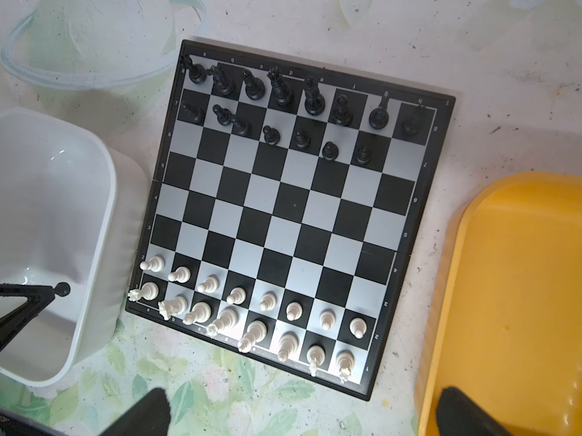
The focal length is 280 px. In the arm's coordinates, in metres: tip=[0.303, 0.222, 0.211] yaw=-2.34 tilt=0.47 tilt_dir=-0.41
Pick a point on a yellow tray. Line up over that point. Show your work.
Yellow tray: at (579, 305)
Where the gripper would land: (333, 292)
Gap right in the image ≈ 0.224 m
Gap up in the image ≈ -0.009 m
Image right, in the arm's axes = (cos(yaw), sin(yaw)) = (cos(-2.34), sin(-2.34)) = (-0.696, -0.718)
Image up, in the arm's axes = (-sin(yaw), cos(yaw)) = (0.718, -0.696)
Move = gap right × image right + gap up × image up = 0.224 × (-0.696, -0.718) + (-0.009) × (0.718, -0.696) = (-0.162, -0.155) m
Target = tip + move = (0.303, 0.222) + (-0.162, -0.155) = (0.141, 0.067) m
Length of the move = √((-0.162)² + (-0.155)²) = 0.224 m
Lined up to begin with (within 0.02 m)? 0.224 ≥ 0.02, so no
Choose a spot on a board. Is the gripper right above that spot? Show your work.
Board: at (287, 206)
Where the gripper would land: (333, 292)
Gap right in the image ≈ -0.046 m
Gap up in the image ≈ 0.081 m
Image right, in the arm's axes = (cos(yaw), sin(yaw)) = (cos(-2.34), sin(-2.34)) = (-0.696, -0.718)
Image up, in the arm's axes = (-sin(yaw), cos(yaw)) = (0.718, -0.696)
Move = gap right × image right + gap up × image up = -0.046 × (-0.696, -0.718) + 0.081 × (0.718, -0.696) = (0.090, -0.023) m
Target = tip + move = (0.303, 0.222) + (0.090, -0.023) = (0.393, 0.199) m
Length of the move = √(0.090² + (-0.023)²) = 0.093 m
Lined up (within 0.02 m)? 0.093 ≥ 0.02, so no
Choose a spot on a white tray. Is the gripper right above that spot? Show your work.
White tray: at (45, 126)
Where the gripper would land: (333, 292)
Gap right in the image ≈ -0.285 m
Gap up in the image ≈ 0.158 m
Image right, in the arm's axes = (cos(yaw), sin(yaw)) = (cos(-2.34), sin(-2.34)) = (-0.696, -0.718)
Image up, in the arm's axes = (-sin(yaw), cos(yaw)) = (0.718, -0.696)
Move = gap right × image right + gap up × image up = -0.285 × (-0.696, -0.718) + 0.158 × (0.718, -0.696) = (0.312, 0.095) m
Target = tip + move = (0.303, 0.222) + (0.312, 0.095) = (0.615, 0.317) m
Length of the move = √(0.312² + 0.095²) = 0.326 m
Lined up (within 0.02 m)? 0.326 ≥ 0.02, so no
